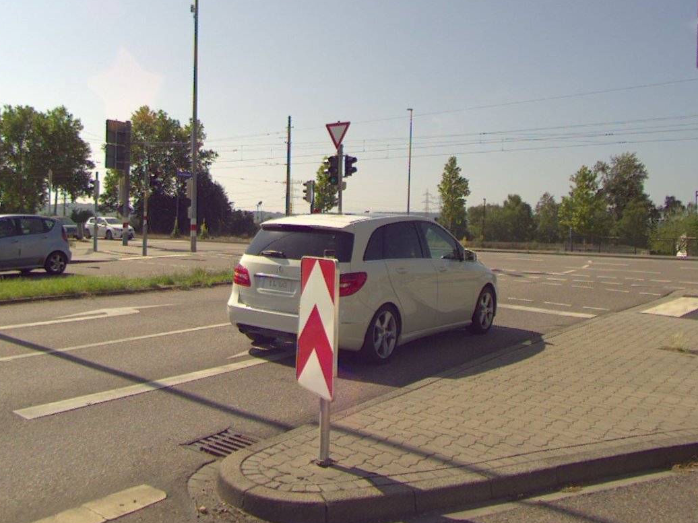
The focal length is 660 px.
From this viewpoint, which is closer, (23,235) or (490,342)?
(490,342)

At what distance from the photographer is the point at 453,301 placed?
8.52 metres

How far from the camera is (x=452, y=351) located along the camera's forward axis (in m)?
7.72

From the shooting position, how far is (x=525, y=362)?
268 inches

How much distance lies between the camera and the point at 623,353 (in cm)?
755

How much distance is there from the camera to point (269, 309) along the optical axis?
267 inches

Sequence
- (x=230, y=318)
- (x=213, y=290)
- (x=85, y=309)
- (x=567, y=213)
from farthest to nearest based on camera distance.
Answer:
(x=567, y=213) > (x=213, y=290) > (x=85, y=309) > (x=230, y=318)

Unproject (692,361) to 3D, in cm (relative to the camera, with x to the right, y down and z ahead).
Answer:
(342, 95, 734)

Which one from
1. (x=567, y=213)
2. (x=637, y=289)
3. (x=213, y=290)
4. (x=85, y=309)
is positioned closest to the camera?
(x=85, y=309)

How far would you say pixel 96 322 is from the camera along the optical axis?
8468mm

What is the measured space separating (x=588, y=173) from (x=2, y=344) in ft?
184

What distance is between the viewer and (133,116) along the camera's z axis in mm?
73882

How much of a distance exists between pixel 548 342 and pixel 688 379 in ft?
5.71

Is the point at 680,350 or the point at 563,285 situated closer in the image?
the point at 680,350

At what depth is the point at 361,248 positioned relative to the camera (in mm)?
6793

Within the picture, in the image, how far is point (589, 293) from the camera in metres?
14.7

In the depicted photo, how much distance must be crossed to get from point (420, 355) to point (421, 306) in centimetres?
59

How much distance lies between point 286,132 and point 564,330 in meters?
61.5

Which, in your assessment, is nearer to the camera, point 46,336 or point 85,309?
point 46,336

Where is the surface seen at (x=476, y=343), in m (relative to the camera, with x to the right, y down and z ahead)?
(1.48, 0.93, 8.24)

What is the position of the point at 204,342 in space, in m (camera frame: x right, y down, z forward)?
(-1.66, 0.89, 7.46)

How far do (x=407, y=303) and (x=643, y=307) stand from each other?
21.7 feet

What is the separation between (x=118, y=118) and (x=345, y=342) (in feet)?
97.1
